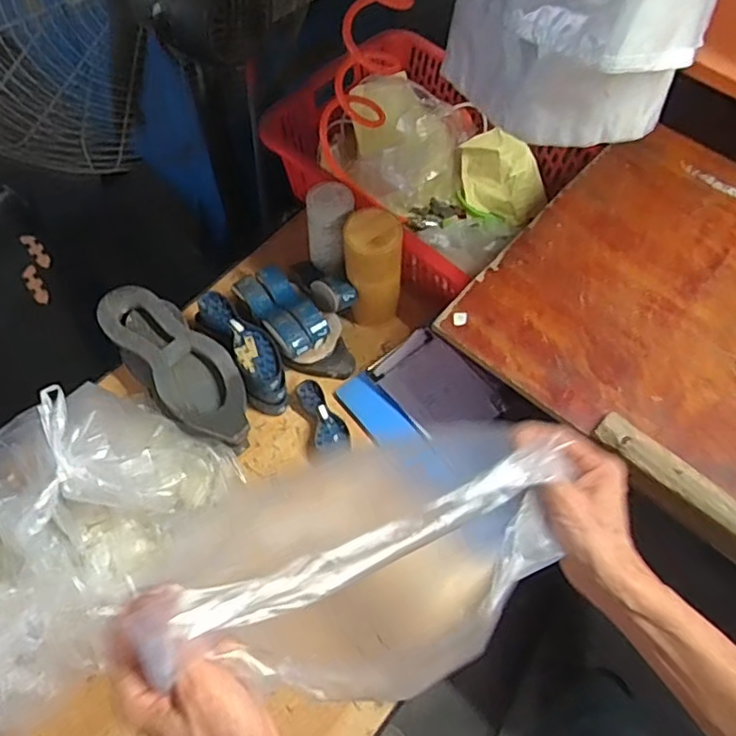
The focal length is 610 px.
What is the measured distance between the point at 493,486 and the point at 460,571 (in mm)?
287

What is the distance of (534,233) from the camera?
0.780 meters

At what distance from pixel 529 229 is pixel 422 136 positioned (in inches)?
10.93

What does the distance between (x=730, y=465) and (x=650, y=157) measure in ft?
1.396

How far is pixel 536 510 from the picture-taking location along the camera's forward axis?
0.469 meters

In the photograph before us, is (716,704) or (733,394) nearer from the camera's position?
(716,704)

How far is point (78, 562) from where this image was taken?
70.1 cm

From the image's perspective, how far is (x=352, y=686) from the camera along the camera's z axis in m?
0.405

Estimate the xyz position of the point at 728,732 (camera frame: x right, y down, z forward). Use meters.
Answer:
(0.254, 0.258, 0.431)

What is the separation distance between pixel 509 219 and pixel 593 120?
19.58 inches

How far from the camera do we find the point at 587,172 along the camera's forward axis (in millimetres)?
815

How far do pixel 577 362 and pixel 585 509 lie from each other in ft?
0.914

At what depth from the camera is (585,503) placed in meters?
0.454

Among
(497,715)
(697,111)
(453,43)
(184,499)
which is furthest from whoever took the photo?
(497,715)

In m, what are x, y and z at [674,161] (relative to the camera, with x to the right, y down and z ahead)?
(0.416, -0.281, 0.830)

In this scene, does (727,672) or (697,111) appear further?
(697,111)

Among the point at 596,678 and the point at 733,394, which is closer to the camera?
the point at 733,394

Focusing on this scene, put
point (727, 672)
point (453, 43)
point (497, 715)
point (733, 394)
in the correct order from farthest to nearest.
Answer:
point (497, 715), point (733, 394), point (453, 43), point (727, 672)

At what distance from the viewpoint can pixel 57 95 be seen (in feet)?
2.746

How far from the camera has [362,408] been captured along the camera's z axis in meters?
0.899

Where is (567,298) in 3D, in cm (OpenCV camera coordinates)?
(24.1, -8.4, 73.8)

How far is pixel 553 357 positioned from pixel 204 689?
0.508 metres

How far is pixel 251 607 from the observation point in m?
0.370
